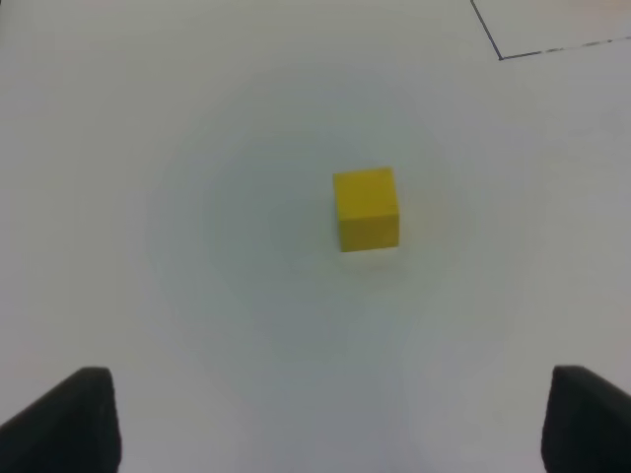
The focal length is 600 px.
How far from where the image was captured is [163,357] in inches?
15.15

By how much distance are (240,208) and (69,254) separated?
12.6 centimetres

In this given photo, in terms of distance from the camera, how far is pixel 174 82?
534 mm

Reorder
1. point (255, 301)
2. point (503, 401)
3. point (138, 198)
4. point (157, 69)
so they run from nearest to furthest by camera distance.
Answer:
1. point (503, 401)
2. point (255, 301)
3. point (138, 198)
4. point (157, 69)

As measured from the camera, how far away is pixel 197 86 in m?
0.529

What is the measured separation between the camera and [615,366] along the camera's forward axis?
359 millimetres

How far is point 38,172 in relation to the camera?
0.485 m

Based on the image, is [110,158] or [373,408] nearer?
[373,408]

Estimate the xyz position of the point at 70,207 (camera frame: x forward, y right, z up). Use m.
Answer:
(0.462, -0.186, 0.020)

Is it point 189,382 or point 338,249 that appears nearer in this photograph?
point 189,382

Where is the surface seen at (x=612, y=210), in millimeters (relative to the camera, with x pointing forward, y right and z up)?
(421, 207, 16)

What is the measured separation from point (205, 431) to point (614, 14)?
0.488 m

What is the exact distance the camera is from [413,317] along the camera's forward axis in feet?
1.268

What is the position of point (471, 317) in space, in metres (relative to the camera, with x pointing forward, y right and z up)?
(0.383, 0.100, -0.054)

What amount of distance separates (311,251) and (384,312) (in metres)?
0.069

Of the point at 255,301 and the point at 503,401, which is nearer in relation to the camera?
the point at 503,401

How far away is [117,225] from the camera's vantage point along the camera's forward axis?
1.472 ft

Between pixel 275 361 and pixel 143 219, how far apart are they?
0.156 metres

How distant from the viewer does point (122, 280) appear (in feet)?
1.378

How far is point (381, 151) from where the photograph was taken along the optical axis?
1.535ft

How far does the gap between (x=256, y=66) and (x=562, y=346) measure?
0.341 metres

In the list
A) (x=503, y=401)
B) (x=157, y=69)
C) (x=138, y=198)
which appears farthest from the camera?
(x=157, y=69)

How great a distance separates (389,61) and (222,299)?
0.858ft
